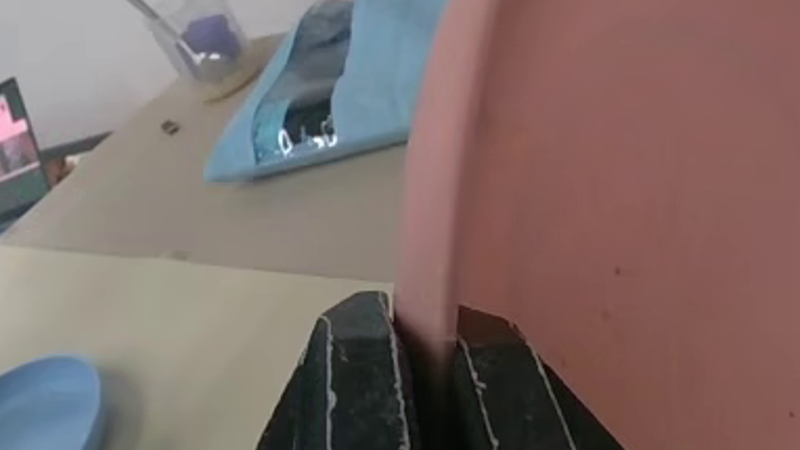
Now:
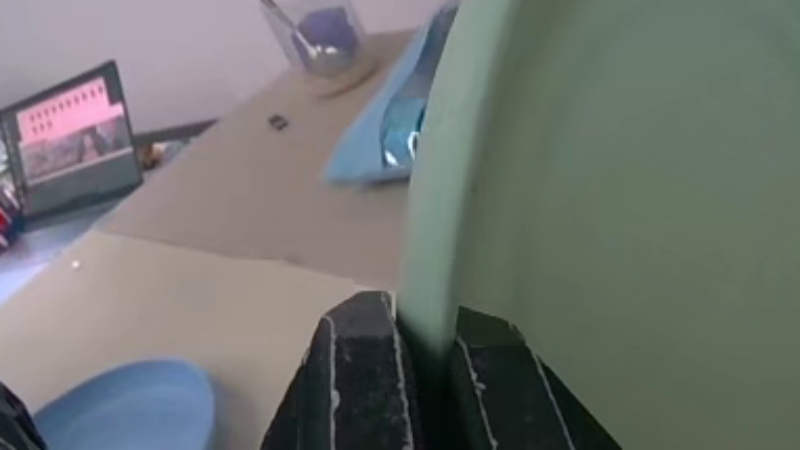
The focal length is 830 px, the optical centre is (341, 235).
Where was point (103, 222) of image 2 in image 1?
[7, 235]
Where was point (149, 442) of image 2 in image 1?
[46, 432]
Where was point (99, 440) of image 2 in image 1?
[1, 436]
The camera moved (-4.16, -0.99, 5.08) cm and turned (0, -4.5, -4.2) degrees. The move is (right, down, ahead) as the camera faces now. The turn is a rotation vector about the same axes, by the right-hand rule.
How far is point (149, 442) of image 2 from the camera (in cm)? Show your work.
In image 1: (46, 432)
Lens distortion: small
With the camera's turn undone = (46, 432) rotated by (0, 4.5, 4.2) degrees = (104, 408)
Disparity in x = 104 - 149 = -45 px
Pixels from centre = 104 - 341 = -237 px
Depth = (focal length * move right - pixels from centre * move ahead) / disparity = (830 * (-4.16) - (-237) * 5.08) / (-45) = (-3452.8 - (-1203.96)) / (-45) = -2248.84 / (-45) = 50.0 cm
